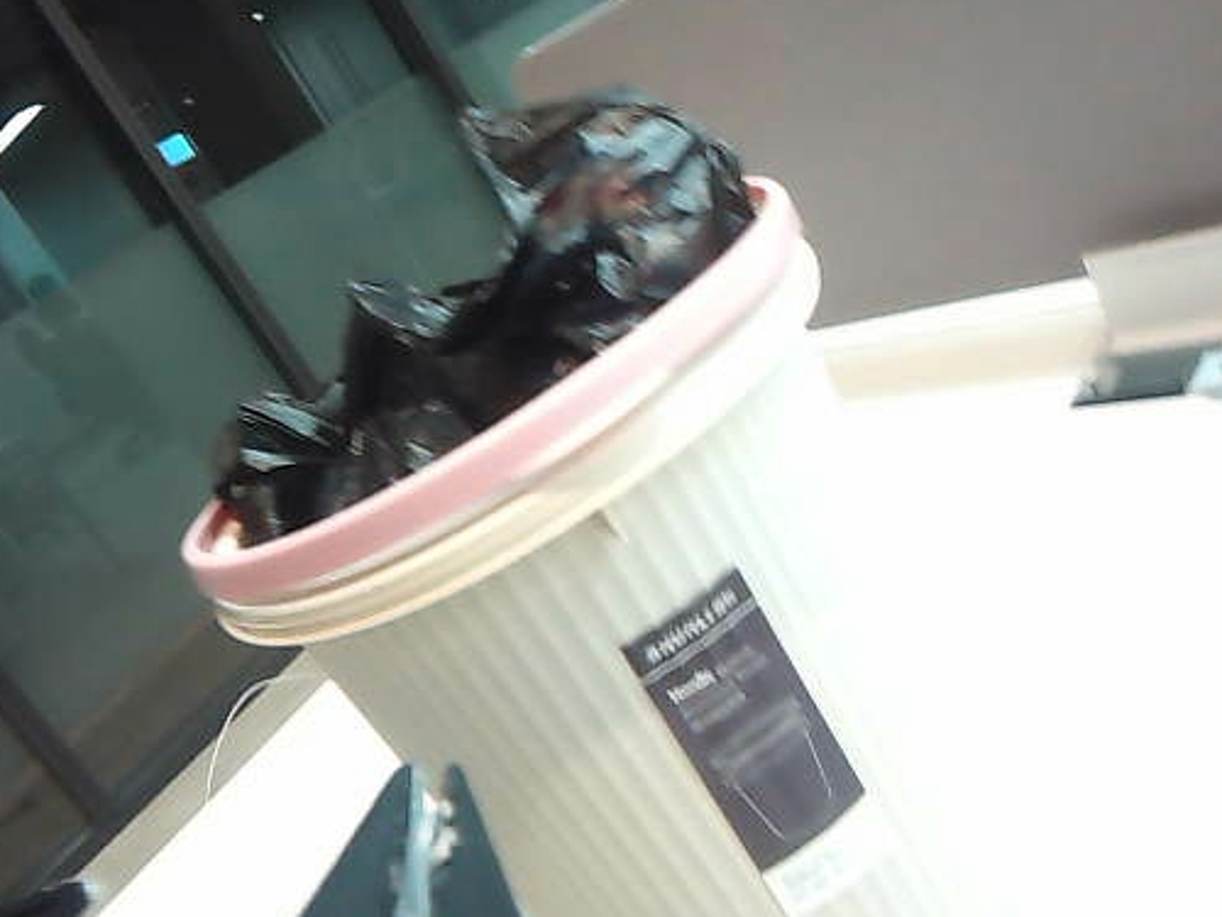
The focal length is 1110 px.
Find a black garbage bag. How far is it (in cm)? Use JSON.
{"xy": [536, 275], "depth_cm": 34.3}
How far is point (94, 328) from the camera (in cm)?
301.8
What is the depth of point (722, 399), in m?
0.314
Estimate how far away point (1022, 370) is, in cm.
75.5
